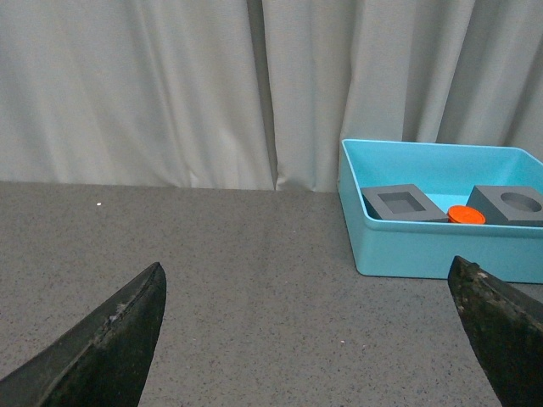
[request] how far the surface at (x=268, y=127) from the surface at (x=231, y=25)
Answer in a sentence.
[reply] The distance of the surface at (x=268, y=127) from the surface at (x=231, y=25) is about 16.9 cm.
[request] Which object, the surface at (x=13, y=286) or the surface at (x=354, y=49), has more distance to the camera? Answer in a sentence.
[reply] As for the surface at (x=13, y=286) and the surface at (x=354, y=49), the farther away is the surface at (x=354, y=49).
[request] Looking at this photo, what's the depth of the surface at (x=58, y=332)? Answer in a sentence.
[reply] The distance between the lens and the surface at (x=58, y=332) is 37.7 cm.
